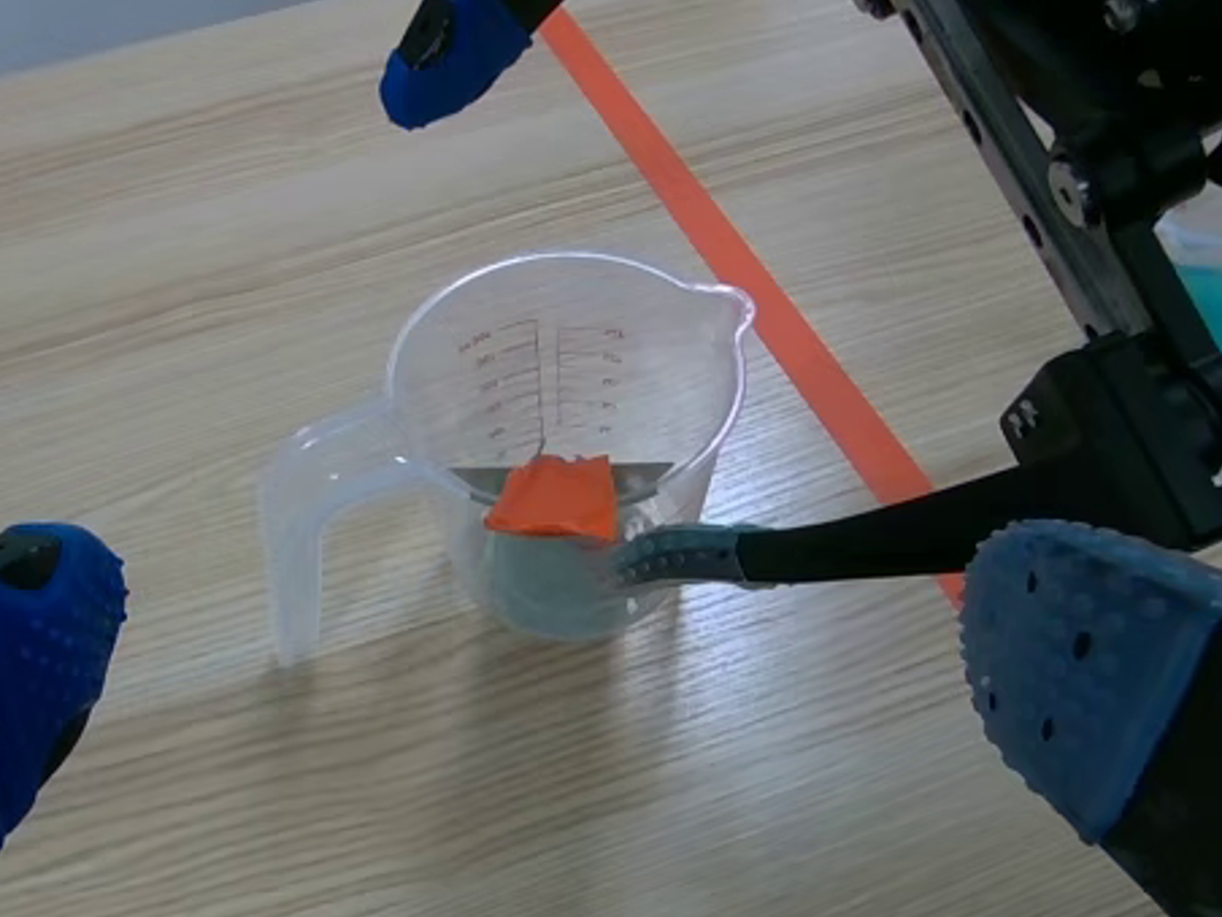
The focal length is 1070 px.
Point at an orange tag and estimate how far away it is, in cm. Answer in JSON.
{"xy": [555, 496], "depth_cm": 25.2}
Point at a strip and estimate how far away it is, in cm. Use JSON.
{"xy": [820, 380], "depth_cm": 38.3}
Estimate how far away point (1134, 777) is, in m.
0.086
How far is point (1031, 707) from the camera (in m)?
0.098
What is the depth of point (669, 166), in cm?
46.3
